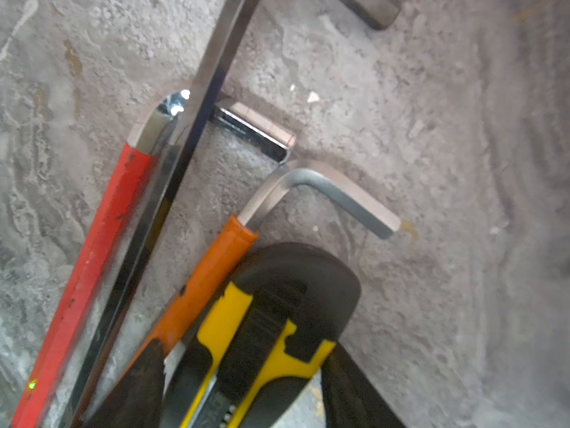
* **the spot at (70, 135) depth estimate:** 8.8 cm
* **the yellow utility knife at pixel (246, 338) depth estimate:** 8.4 cm
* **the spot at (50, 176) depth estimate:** 9.1 cm
